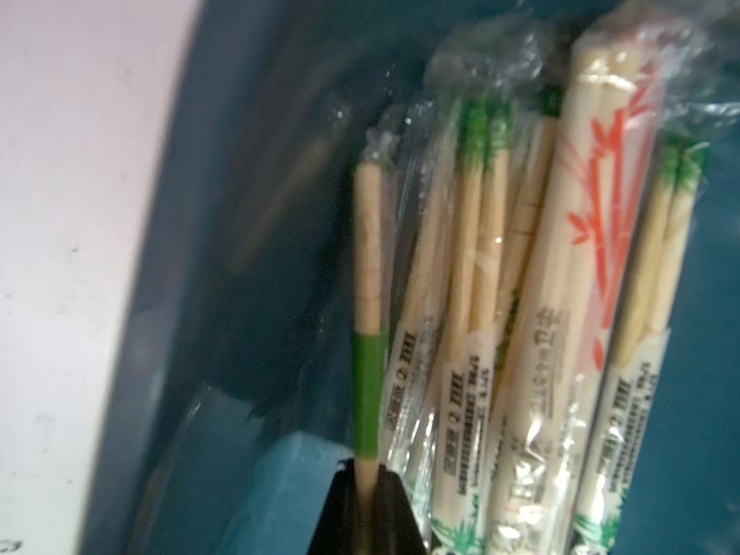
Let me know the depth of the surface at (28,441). 11.1 centimeters
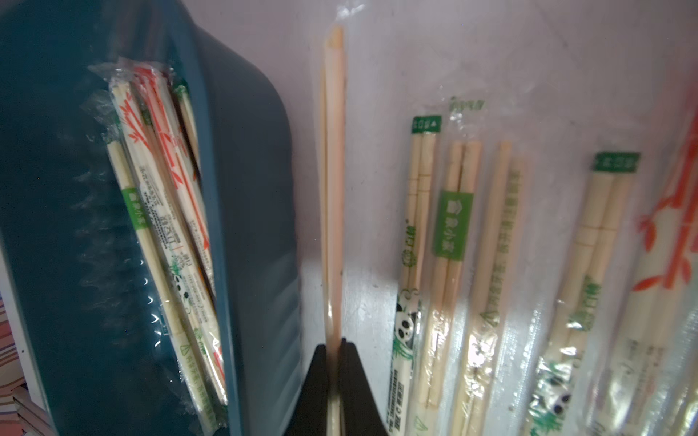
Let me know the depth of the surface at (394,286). 12.1 centimeters
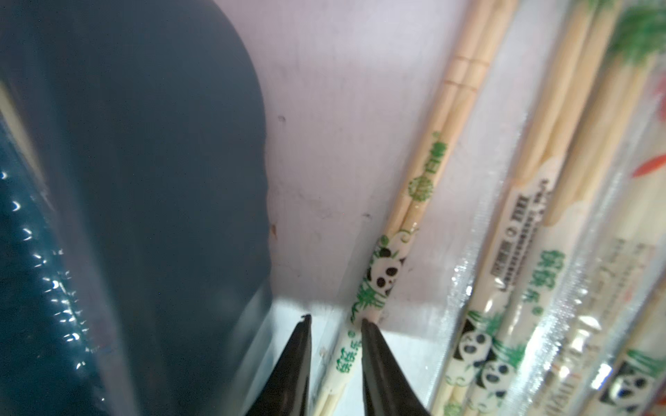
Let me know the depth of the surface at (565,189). 6.8 centimeters
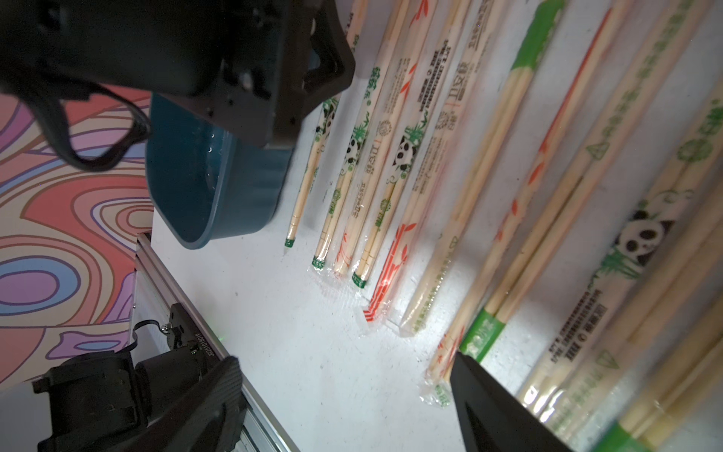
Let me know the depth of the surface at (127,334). 52.9 centimeters
